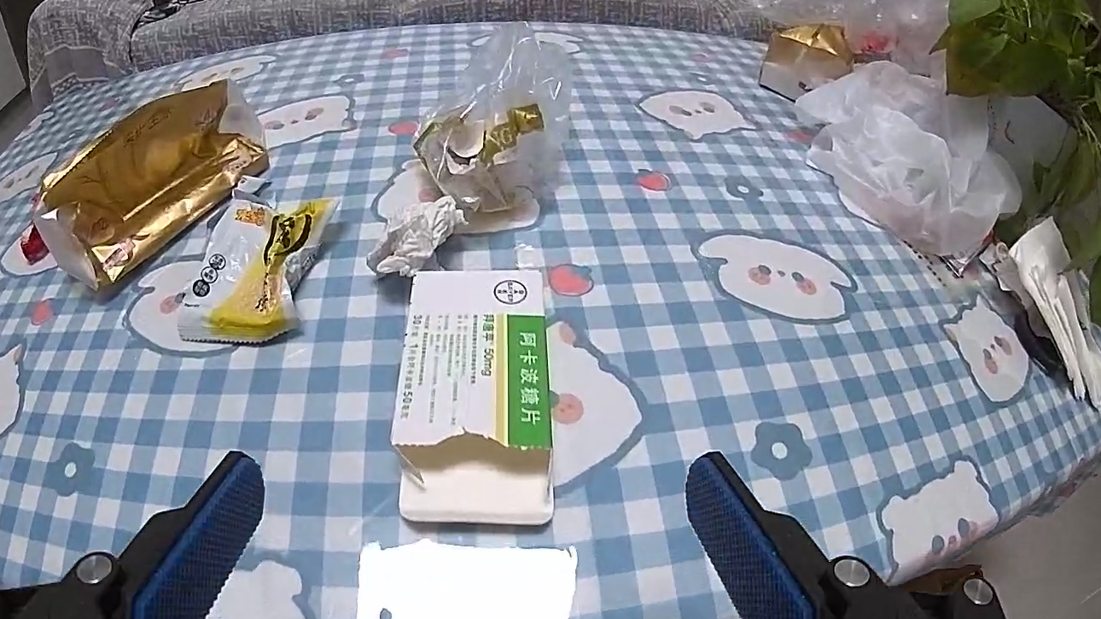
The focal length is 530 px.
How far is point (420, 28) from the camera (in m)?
0.540
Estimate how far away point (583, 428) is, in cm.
21.9
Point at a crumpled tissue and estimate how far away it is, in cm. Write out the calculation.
Location: (416, 236)
Edge pixels: (396, 221), (434, 254)
Apparent size = √((434 - 396)² + (254 - 221)²) = 50 px
Actual size ≈ 2.5 cm
Depth = focal length · actual size / apparent size = 530 · 2.5 / 50 = 26.5 cm
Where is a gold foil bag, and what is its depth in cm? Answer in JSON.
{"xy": [152, 185], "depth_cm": 30.9}
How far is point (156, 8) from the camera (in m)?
0.902
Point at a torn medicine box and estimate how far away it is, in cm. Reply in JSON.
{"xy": [480, 390], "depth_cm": 20.5}
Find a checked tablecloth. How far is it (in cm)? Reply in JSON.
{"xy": [681, 288], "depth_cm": 27.1}
